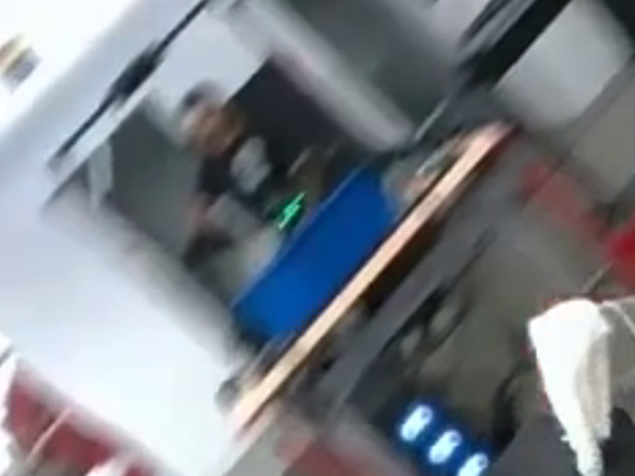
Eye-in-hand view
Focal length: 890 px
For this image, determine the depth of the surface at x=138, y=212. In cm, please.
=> About 358.4 cm from the camera.
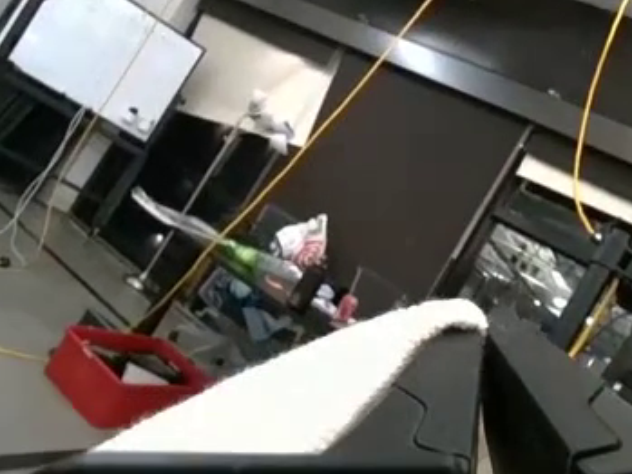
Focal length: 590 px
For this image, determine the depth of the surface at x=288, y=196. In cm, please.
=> About 389.9 cm from the camera.
